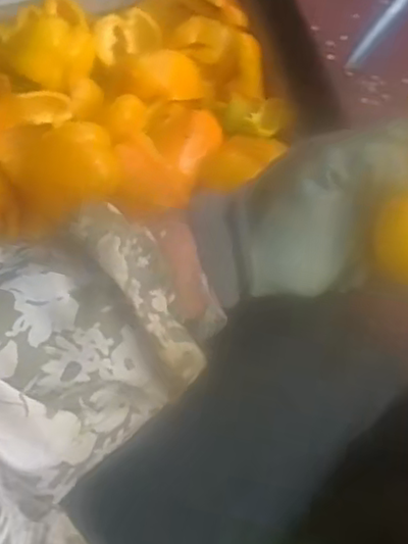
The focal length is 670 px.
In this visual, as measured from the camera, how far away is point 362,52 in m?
0.630

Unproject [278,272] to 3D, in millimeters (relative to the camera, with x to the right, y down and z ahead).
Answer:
(39, -1, 359)

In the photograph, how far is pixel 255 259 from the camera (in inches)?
13.73

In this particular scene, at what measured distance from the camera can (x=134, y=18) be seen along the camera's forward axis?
722 millimetres

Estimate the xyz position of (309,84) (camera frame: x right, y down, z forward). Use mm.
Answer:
(101, -182, 645)

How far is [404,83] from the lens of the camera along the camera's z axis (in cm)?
62.1

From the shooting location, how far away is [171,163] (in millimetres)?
642

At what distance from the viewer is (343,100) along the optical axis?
62.0cm

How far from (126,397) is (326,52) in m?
0.409

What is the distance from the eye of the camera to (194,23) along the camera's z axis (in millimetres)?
696

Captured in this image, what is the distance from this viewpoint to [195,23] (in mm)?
695

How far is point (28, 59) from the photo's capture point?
0.661 metres

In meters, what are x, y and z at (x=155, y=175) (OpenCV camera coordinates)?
(-0.046, -0.091, 0.624)
